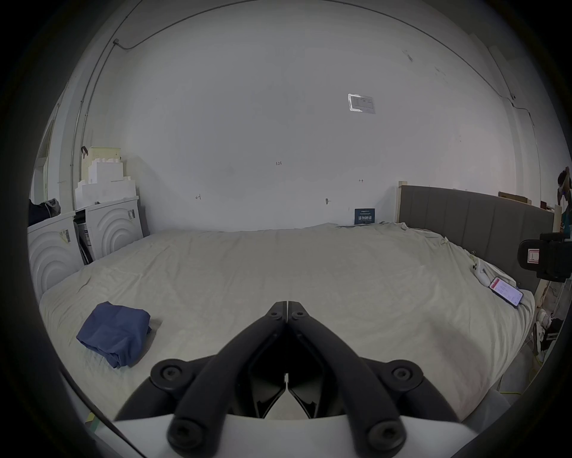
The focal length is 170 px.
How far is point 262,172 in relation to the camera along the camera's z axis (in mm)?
1144

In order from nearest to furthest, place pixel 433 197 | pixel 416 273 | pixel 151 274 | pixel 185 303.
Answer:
pixel 185 303, pixel 416 273, pixel 151 274, pixel 433 197

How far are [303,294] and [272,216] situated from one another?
83.5 centimetres

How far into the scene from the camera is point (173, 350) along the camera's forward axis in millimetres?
237

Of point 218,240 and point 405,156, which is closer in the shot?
point 218,240

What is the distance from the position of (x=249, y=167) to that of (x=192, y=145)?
516mm

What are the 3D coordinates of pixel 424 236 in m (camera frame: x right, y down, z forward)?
(0.737, 0.038, 0.709)

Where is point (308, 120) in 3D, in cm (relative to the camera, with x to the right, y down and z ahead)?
(15.8, -78.5, 104.3)

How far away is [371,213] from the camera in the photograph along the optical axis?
47.79 inches

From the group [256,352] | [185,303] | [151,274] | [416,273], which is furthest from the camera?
[151,274]

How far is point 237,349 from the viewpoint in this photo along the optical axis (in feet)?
0.19

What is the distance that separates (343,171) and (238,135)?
0.81 m

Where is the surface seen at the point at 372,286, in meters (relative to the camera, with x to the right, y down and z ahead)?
(0.256, 0.170, 0.444)

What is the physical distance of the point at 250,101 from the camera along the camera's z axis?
1.00 m

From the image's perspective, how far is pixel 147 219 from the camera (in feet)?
4.02

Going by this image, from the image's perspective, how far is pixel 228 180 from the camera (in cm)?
115.6

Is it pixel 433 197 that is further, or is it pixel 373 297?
pixel 433 197

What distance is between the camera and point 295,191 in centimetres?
117.8

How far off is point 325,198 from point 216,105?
1109 mm

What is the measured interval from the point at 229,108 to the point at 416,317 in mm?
1525

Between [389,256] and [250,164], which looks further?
[250,164]

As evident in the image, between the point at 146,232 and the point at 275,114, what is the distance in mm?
1500

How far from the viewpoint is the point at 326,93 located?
0.98m
